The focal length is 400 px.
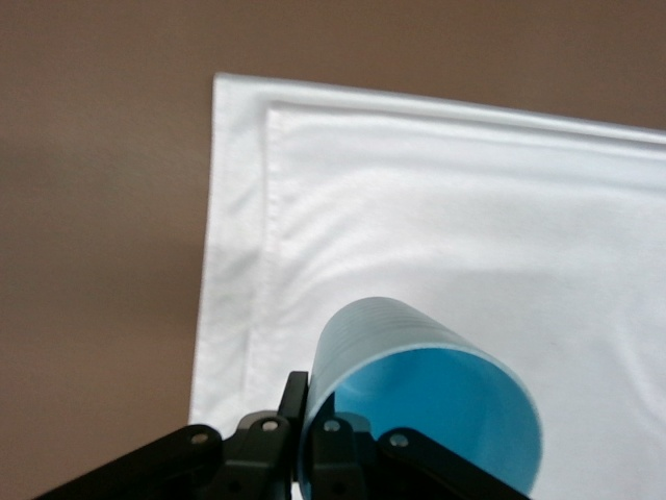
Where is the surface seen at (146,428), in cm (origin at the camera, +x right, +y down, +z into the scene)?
(-16.1, 14.7, 33.9)

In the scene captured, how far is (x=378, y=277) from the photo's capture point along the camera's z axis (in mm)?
316

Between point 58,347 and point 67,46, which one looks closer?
point 67,46

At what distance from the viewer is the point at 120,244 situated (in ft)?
1.029

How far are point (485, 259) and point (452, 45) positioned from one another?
0.161m

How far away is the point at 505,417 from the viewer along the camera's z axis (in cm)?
15.2

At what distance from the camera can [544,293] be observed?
1.044ft

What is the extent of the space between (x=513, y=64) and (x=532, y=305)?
184 millimetres

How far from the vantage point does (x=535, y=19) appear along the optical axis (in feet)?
0.942

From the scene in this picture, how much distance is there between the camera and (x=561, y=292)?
0.318 meters

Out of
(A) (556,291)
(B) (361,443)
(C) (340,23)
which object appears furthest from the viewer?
(A) (556,291)

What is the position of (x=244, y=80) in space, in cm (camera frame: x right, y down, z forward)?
(-6.7, -12.6, 29.2)

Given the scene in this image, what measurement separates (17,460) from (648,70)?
591 millimetres

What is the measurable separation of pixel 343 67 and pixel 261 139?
79 mm

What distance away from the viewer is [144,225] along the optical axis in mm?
311

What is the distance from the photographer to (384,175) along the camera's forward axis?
303 millimetres

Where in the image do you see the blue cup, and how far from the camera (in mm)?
(427,406), 197 mm
